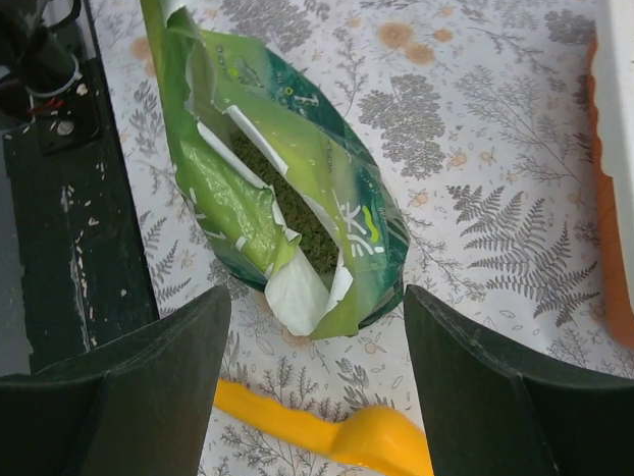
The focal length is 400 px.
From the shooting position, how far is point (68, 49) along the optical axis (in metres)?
0.50

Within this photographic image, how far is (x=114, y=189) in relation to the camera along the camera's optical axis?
0.43m

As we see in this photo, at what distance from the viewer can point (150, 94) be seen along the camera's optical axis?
0.47m

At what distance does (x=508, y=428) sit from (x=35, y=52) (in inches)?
20.96

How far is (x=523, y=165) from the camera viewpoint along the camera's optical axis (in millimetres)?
388

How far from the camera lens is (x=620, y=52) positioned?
0.952 ft

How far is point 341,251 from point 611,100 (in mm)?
248

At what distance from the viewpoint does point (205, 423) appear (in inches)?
4.61

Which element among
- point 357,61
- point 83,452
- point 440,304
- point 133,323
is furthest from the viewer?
point 357,61

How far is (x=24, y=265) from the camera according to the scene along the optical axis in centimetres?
40.1

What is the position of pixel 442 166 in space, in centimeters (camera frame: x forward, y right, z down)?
(39.6, 12.5, -7.1)

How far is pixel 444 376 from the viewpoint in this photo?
0.10 metres

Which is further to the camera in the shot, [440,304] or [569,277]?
[569,277]

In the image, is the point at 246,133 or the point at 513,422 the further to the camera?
the point at 246,133

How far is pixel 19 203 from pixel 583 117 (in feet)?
1.96

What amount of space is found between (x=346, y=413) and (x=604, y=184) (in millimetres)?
290

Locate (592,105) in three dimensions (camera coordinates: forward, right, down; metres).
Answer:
(0.385, 0.269, -0.129)

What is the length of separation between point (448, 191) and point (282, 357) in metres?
0.22

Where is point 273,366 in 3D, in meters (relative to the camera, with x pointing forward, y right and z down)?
(0.341, -0.037, 0.110)

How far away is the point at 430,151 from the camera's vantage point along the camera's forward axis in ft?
1.32

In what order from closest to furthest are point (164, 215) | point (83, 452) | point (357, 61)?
point (83, 452)
point (164, 215)
point (357, 61)

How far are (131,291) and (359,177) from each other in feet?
0.88

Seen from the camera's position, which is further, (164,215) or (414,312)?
(164,215)
